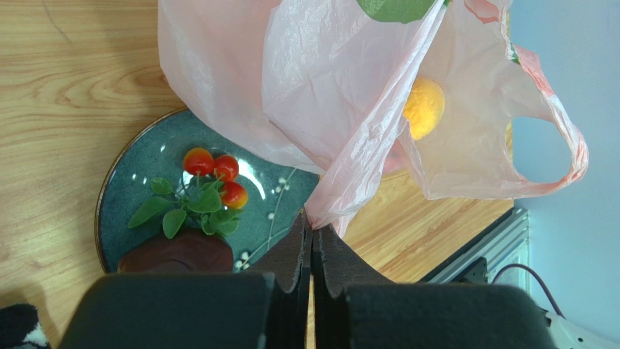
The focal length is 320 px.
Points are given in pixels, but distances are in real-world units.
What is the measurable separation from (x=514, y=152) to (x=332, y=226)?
2.328ft

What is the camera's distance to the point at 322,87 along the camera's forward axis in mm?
149

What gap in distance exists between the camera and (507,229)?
690mm

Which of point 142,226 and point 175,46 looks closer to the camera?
point 175,46

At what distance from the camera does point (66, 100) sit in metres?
0.236

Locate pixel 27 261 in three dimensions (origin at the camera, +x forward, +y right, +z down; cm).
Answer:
(23.6, -21.7, 6.3)

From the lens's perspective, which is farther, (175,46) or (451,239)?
(451,239)

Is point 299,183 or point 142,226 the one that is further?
point 299,183

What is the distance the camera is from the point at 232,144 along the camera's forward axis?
0.992ft

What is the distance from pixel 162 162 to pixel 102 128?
5.2 cm

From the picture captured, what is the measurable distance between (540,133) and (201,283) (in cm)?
77.0

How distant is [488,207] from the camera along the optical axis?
0.633 metres

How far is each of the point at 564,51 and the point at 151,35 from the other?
2.260ft

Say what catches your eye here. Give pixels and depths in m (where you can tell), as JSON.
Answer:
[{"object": "pink plastic bag", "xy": [349, 87]}, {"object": "plate", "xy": [138, 164], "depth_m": 0.251}, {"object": "dark purple fruit", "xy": [178, 253], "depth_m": 0.229}, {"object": "yellow-orange peach", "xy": [424, 107]}]

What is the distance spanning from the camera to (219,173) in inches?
11.06

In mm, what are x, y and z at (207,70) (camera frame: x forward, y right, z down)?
(215, -74, -74)

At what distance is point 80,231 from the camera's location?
252 millimetres

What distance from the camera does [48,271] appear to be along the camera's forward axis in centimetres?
24.3
